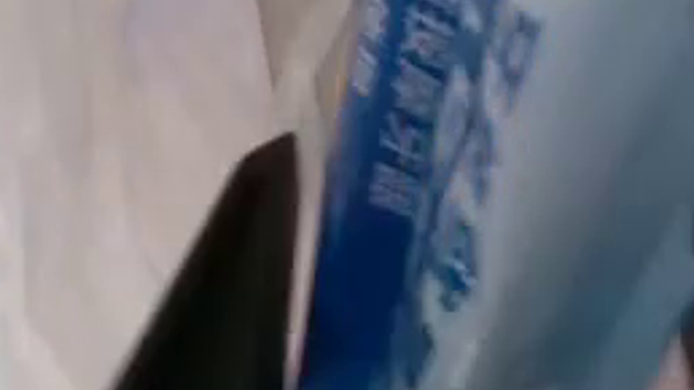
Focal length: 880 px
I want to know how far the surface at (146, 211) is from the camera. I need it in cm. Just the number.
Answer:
17.5
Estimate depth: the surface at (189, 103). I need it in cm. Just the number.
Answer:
19.1
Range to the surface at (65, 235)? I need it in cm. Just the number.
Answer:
15.6
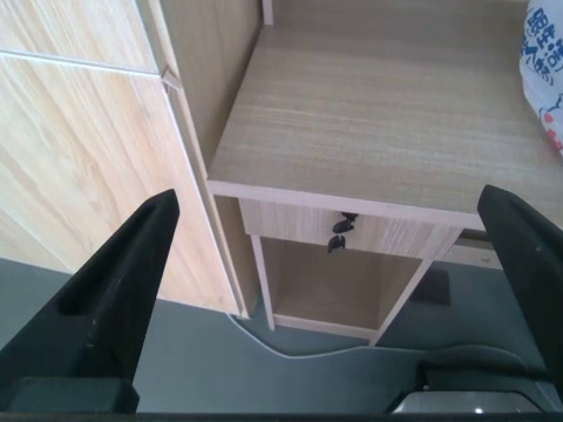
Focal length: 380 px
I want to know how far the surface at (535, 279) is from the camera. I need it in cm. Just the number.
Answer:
10.0
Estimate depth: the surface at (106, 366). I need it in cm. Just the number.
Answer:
8.4
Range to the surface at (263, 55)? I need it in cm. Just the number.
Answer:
58.2
